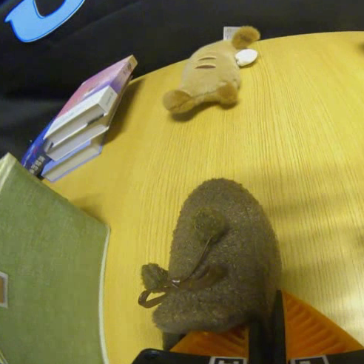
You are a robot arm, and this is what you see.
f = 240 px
Report the depth value at the pale wood-grain worktop at [323, 121]. 25.8 centimeters
How far is the pale wood-grain worktop at [323, 121] from the spot at [341, 191]? 11.9 centimeters
When you look at this photo, can you tell me which of the two, the spot at [158, 251] or the spot at [341, 191], is positioned farther away from the camera that took it? The spot at [158, 251]
distance from camera to the spot at [184, 91]? 34.5 centimeters
In this image, is the spot at [169, 202] over 22 centimeters away from the camera? (Y/N) Y
quick check: the spot at [186, 46] or the spot at [298, 47] closer to cam? The spot at [298, 47]
